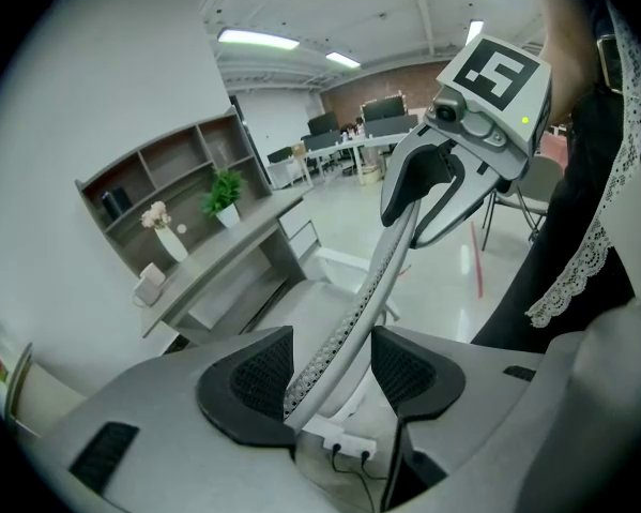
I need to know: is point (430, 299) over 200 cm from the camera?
no

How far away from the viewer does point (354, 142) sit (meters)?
roughly 2.205 m

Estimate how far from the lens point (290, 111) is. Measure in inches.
roughly 143.1 in

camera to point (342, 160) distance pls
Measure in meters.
roughly 4.162 m

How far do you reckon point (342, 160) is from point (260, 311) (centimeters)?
roughly 458.0 cm

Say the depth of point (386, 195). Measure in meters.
roughly 0.155 m

